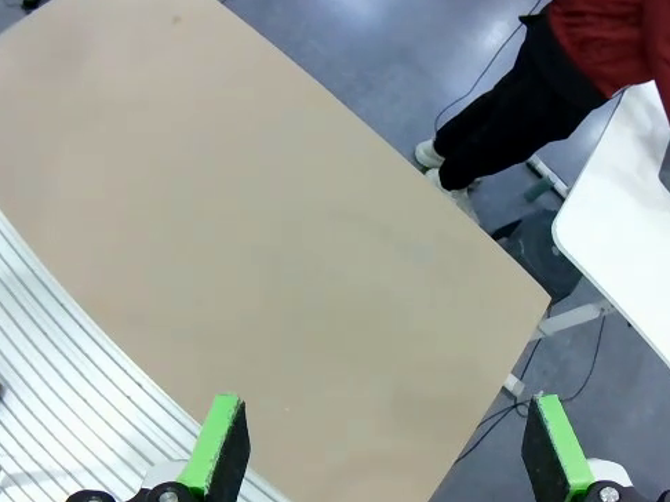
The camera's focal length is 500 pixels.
[request] Kindly provide the distance between the surface at (321, 411) and the surface at (3, 355). Tell me briefly.
[reply] My estimate is 58.3cm.
[request] Estimate depth: the surface at (58, 162). Tell me briefly.
[reply] Around 75.3cm.
[request] Which is farther out, the surface at (425, 137) or the surface at (218, 385)? Tell me briefly.
[reply] That's the surface at (425, 137).
[request] Quick one: depth of the surface at (128, 250)? Tell me briefly.
[reply] About 74.0cm.
[request] Need depth of the surface at (3, 355) from the camera. Tell me briefly.
[reply] The depth is 74.8cm.
